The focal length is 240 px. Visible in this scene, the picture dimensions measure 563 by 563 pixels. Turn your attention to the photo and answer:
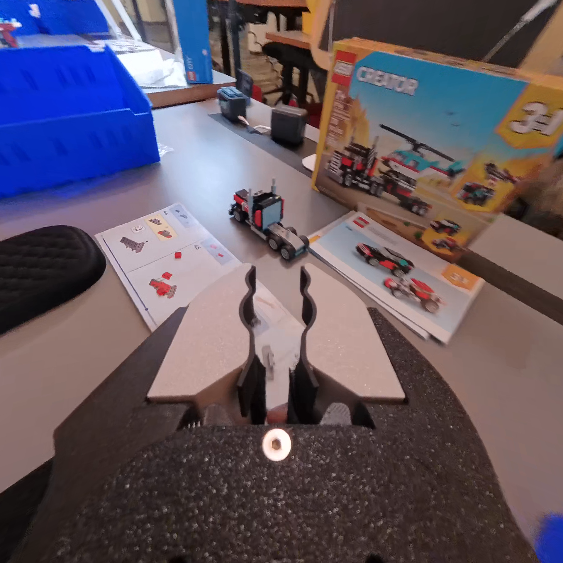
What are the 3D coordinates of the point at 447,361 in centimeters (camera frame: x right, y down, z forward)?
(17.0, 8.3, 24.2)

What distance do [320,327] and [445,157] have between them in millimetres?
293

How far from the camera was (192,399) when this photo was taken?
0.205 ft

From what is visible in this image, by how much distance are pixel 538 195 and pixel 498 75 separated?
2.506 m

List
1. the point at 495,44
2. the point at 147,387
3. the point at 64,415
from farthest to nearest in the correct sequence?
the point at 495,44 > the point at 64,415 > the point at 147,387

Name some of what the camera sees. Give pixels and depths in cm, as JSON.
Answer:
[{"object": "manual", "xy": [158, 243], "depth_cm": 32.4}]

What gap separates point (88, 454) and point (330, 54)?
1.774 feet

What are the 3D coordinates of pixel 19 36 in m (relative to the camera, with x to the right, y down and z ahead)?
(-1.068, -1.001, 0.964)

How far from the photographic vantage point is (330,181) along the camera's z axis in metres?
0.396

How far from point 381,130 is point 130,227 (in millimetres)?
362

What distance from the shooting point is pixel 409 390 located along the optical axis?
2.57 inches

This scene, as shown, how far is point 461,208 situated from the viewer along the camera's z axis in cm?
28.1

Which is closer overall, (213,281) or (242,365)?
(242,365)

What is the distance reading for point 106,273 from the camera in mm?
288

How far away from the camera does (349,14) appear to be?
1.138ft

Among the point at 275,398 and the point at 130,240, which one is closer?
the point at 275,398

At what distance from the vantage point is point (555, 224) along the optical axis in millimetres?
1618

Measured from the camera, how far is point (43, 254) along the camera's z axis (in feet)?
0.901
